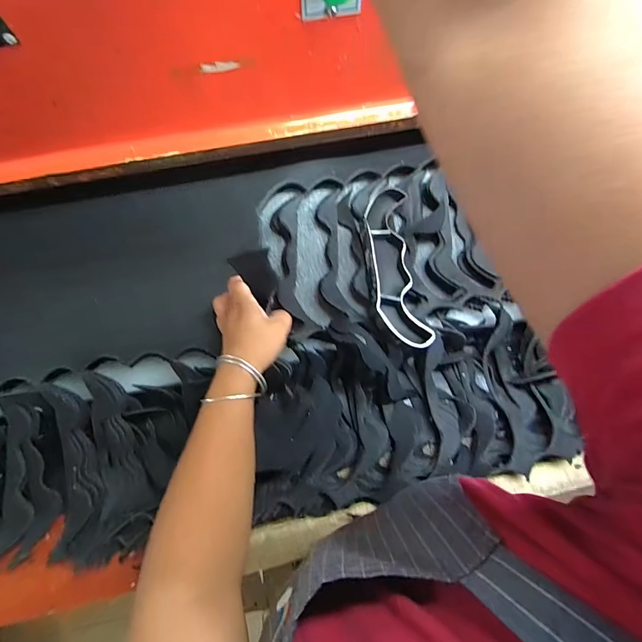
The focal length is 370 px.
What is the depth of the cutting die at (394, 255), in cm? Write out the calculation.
Edge pixels: (382, 180), (417, 349)
Actual span ≈ 23.5 cm
Span in the image = √((417 − 382)² + (349 − 180)²) = 173 px
Distance from the camera = focal length × actual span ÷ span in the image = 370 × 23.5 ÷ 173 = 50.3 cm
